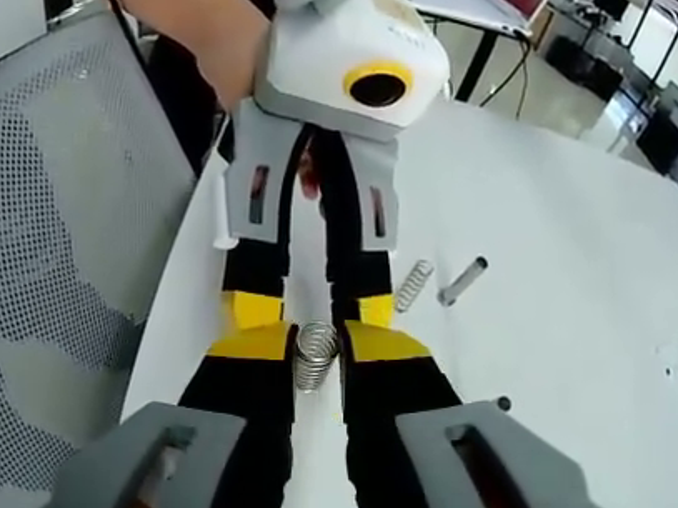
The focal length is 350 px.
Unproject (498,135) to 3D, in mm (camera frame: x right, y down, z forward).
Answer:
(283, -192, 545)

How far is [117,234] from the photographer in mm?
224

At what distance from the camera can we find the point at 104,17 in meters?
0.166

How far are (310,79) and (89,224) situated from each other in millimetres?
183

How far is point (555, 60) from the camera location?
3310 mm

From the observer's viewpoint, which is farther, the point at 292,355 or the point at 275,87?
the point at 275,87

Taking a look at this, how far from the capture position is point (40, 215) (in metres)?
0.157

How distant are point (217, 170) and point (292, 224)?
9.7cm

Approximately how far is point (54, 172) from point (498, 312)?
0.383m

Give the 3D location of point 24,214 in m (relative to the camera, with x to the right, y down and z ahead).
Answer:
(-0.181, -0.013, 0.144)

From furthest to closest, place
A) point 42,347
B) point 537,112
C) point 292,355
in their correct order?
point 537,112 → point 42,347 → point 292,355

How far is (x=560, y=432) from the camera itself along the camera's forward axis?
25.1 centimetres

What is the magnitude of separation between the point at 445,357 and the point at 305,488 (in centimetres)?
15.1

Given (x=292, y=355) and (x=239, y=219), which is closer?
(x=292, y=355)

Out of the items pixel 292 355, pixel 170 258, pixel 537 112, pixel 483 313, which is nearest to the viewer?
pixel 292 355

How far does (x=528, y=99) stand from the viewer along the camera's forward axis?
7.833 feet

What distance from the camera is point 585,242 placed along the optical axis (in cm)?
44.4

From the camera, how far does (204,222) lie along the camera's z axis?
292mm

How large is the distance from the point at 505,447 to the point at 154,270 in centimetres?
28.4

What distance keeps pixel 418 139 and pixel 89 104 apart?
1.345ft

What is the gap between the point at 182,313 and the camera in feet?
0.781

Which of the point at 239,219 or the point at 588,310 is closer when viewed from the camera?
the point at 239,219

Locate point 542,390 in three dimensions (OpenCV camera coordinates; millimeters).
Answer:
(191, 137, 276)
